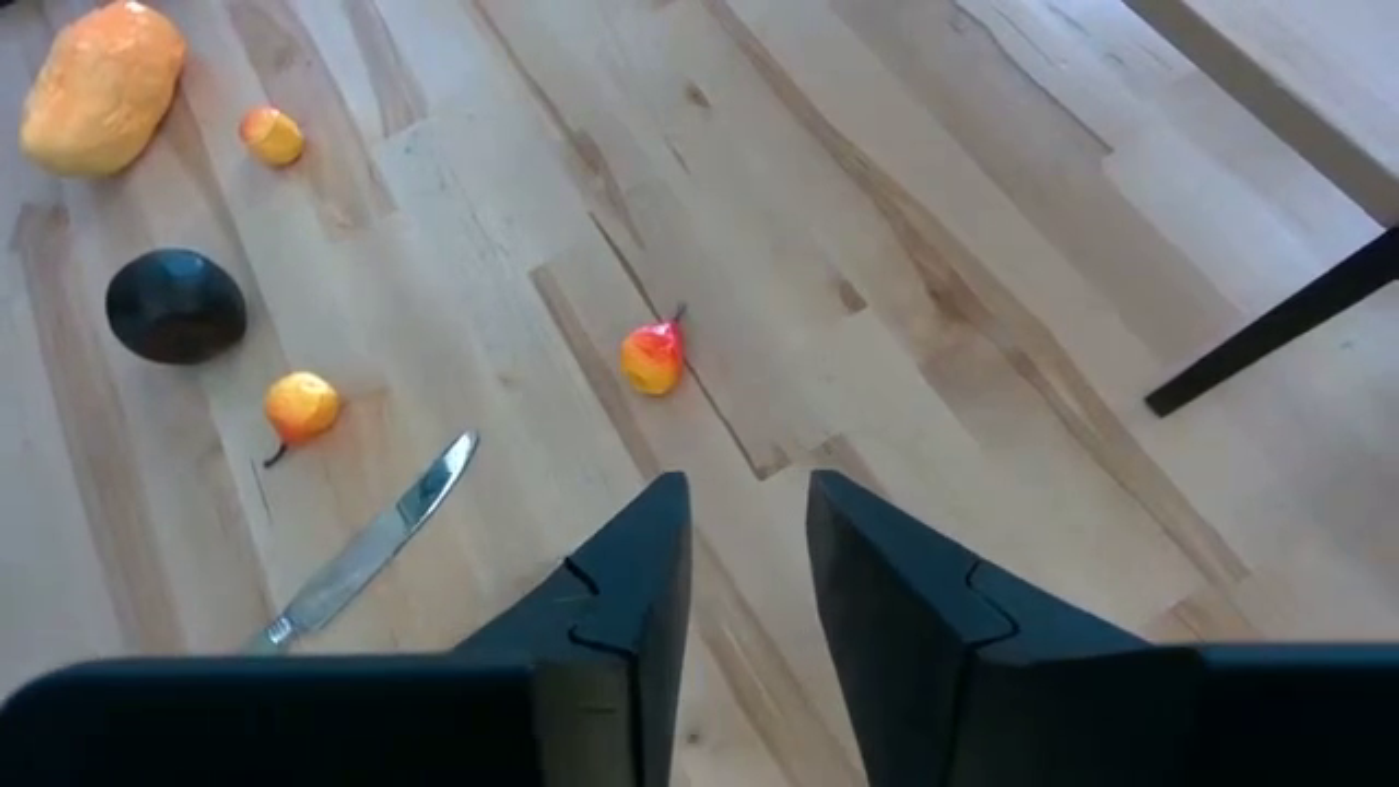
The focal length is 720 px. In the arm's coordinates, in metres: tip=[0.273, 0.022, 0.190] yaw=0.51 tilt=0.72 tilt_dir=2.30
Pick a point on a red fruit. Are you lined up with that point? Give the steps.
Red fruit: at (650, 355)
Where the gripper would land if lowered straight down: (815, 597)
Offset right in the picture ~ -0.066 m
Offset up in the picture ~ 0.103 m
Picture right, in the arm's axes = (cos(yaw), sin(yaw)) = (cos(0.51), sin(0.51)) = (0.873, 0.488)
Picture up, in the arm's axes = (-sin(yaw), cos(yaw)) = (-0.488, 0.873)
Move = offset right * picture right + offset up * picture up = -0.066 * (0.873, 0.488) + 0.103 * (-0.488, 0.873) = (-0.108, 0.058) m
Goal = tip + move = (0.273, 0.022) + (-0.108, 0.058) = (0.165, 0.080) m
Distance to move = sqrt((-0.108)**2 + 0.058**2) = 0.123 m
Lined up (within 0.02 m)? 0.123 >= 0.02, so no
